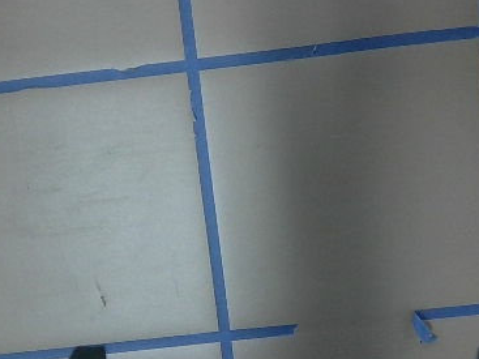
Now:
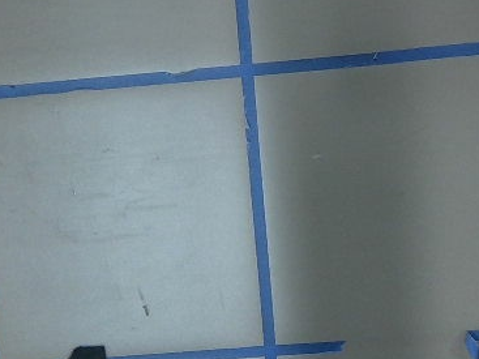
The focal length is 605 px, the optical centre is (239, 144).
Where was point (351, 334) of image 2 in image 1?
[303, 318]
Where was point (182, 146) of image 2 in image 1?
[132, 141]
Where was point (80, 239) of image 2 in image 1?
[37, 233]
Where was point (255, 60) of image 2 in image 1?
[199, 55]
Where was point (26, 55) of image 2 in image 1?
out of view
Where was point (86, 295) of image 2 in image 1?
[45, 288]
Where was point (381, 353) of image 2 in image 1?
[332, 334]
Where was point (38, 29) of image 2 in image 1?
out of view
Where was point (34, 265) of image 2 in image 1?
out of view
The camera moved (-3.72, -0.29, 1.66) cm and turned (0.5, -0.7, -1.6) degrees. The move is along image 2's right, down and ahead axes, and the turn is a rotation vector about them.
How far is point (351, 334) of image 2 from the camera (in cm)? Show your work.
Same point in image 1: (303, 318)
Lens distortion: small
Without the rotation = (303, 318) rotated by (-0.5, 0.7, 1.6) degrees = (306, 326)
Disparity in x = 306 - 351 = -45 px
Pixels from centre = 306 - 239 = 67 px
Depth = (focal length * move right - pixels from centre * move ahead) / disparity = (605 * (-3.72) - 67 * 1.66) / (-45) = (-2250.6 - 111.22) / (-45) = -2361.82 / (-45) = 52.5 cm
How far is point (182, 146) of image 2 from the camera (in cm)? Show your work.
Same point in image 1: (132, 141)
Lens distortion: small
Without the rotation = (132, 141) rotated by (-0.5, 0.7, 1.6) degrees = (140, 143)
Disparity in x = 140 - 182 = -42 px
Pixels from centre = 140 - 239 = -99 px
Depth = (focal length * move right - pixels from centre * move ahead) / disparity = (605 * (-3.72) - (-99) * 1.66) / (-42) = (-2250.6 - (-164.34)) / (-42) = -2086.26 / (-42) = 49.7 cm
